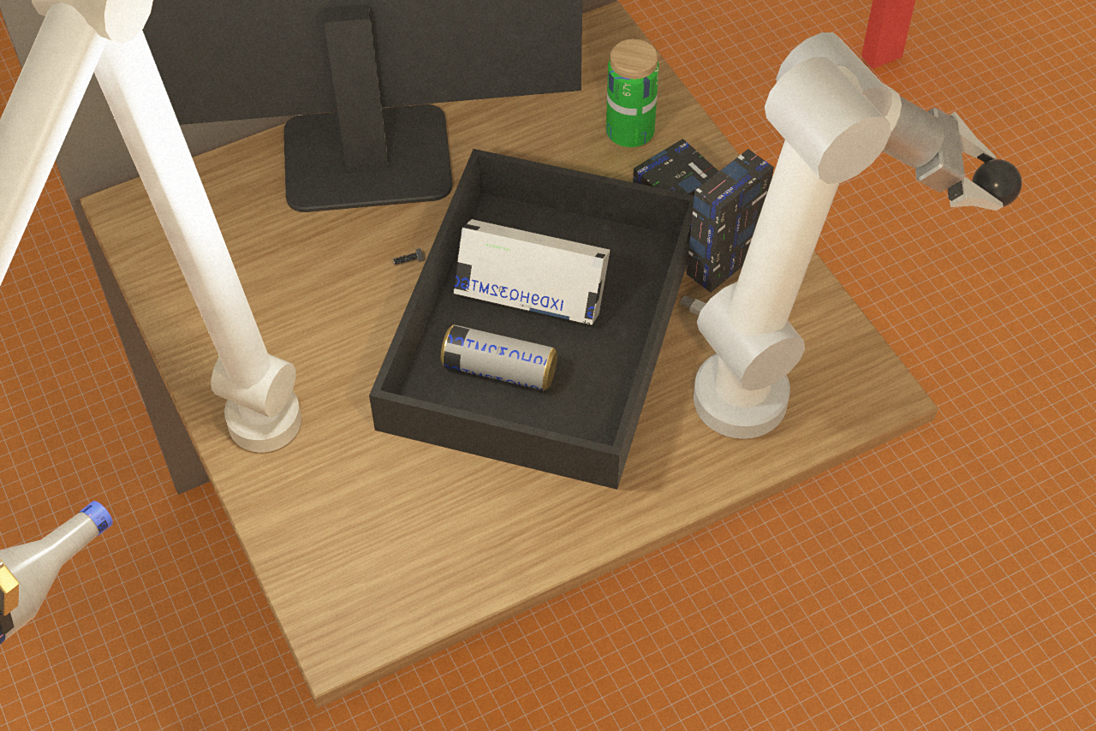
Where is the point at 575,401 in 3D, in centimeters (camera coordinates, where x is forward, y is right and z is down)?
(201.9, 3.4, 4.4)

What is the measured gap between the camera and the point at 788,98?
1.64 metres

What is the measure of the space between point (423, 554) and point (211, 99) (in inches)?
25.92

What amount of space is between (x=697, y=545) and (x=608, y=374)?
33.00 inches

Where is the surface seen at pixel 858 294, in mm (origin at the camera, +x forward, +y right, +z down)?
(3111, 577, -133)

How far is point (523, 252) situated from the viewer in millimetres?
2047

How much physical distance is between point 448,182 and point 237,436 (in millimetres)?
470

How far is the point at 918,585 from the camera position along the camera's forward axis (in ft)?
9.06

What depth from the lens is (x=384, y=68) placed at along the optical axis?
2.11 m

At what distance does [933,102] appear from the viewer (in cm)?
339.1

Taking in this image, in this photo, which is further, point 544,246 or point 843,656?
point 843,656

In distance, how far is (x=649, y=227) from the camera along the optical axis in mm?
2170

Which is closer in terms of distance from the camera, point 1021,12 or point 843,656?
point 843,656

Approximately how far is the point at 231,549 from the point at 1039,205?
1.66m

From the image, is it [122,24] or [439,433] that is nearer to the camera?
[122,24]

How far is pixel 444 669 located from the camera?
268.0cm

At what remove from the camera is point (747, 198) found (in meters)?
2.02
